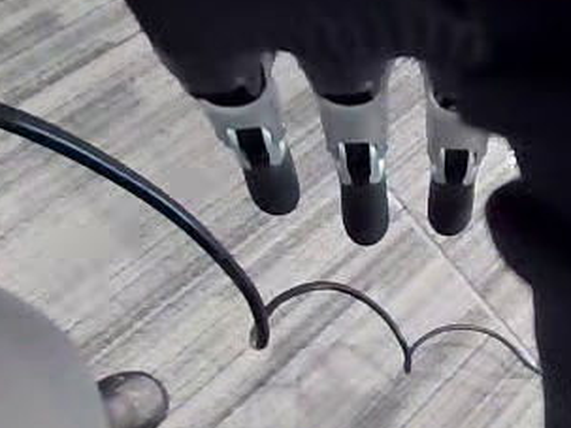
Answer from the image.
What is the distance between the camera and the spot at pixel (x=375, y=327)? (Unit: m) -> 0.653 m
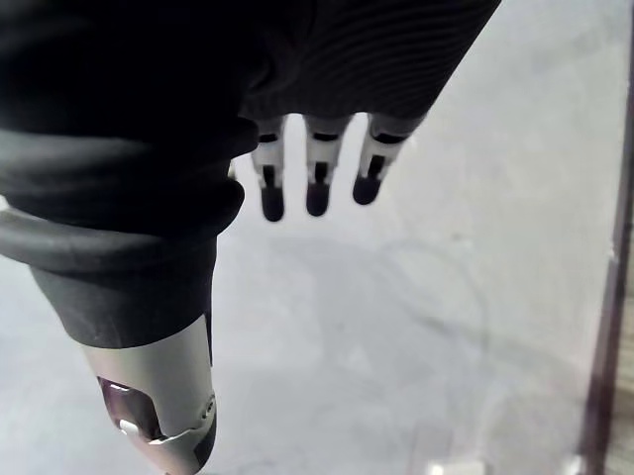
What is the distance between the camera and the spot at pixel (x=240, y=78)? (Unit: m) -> 0.050 m
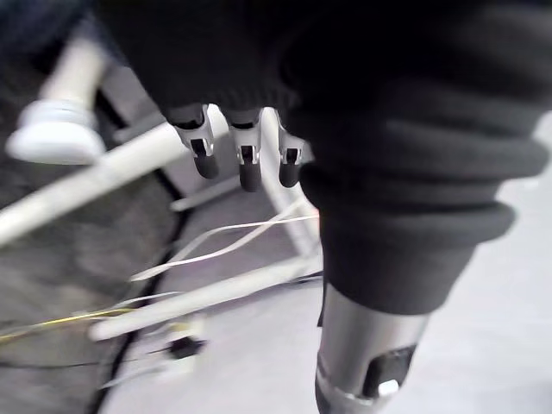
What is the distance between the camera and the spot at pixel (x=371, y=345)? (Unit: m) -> 0.104 m
